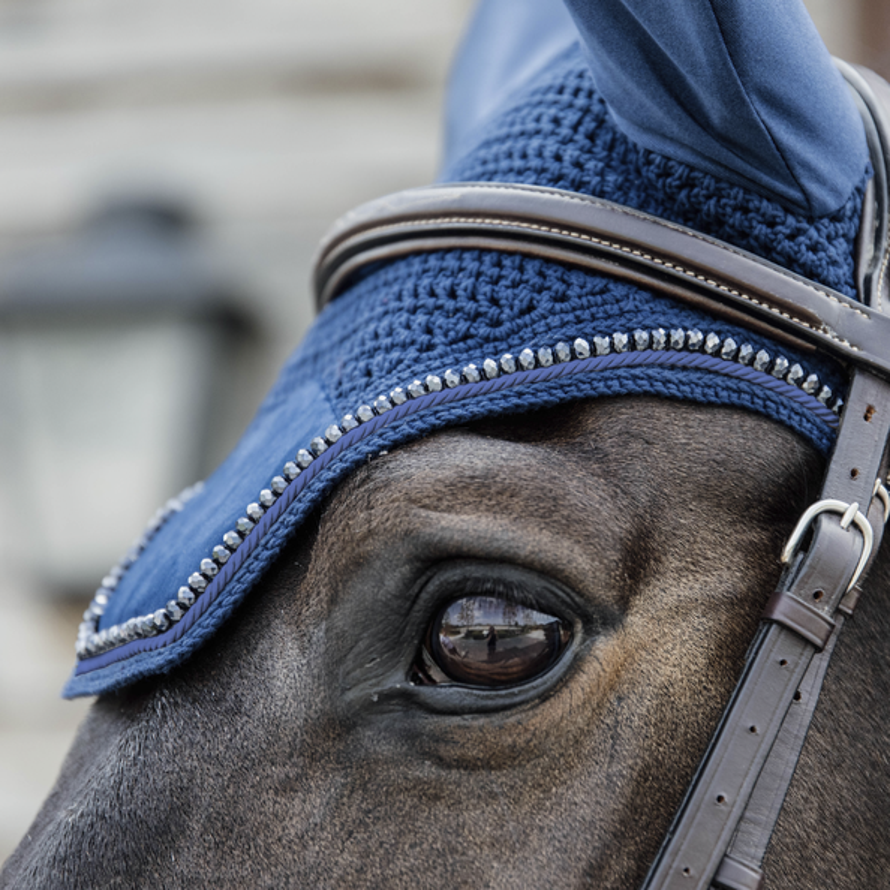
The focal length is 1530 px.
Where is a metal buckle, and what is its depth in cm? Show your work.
Position in the image: (845, 523)
Edge pixels: (796, 528), (874, 535)
Apparent size = sqrt((874 - 796)^2 + (535 - 528)^2) = 78 px
Real size ≈ 2.5 cm
Depth = focal length * real size / apparent size = 1530 * 2.5 / 78 = 49.0 cm
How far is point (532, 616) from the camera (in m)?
0.488
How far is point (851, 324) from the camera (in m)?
0.506
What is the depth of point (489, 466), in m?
0.493
